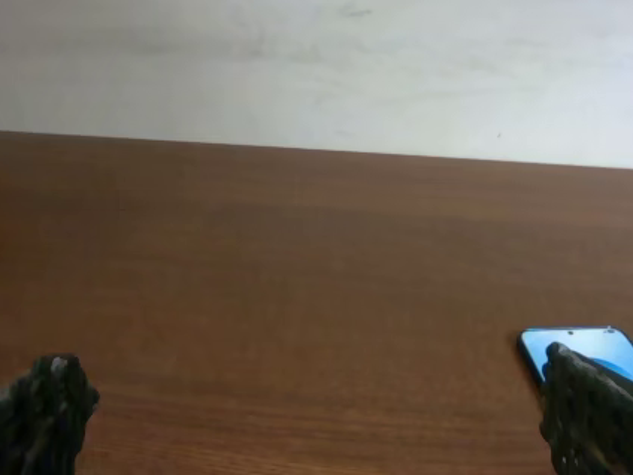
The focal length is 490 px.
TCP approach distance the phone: 0.185 m
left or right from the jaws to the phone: right
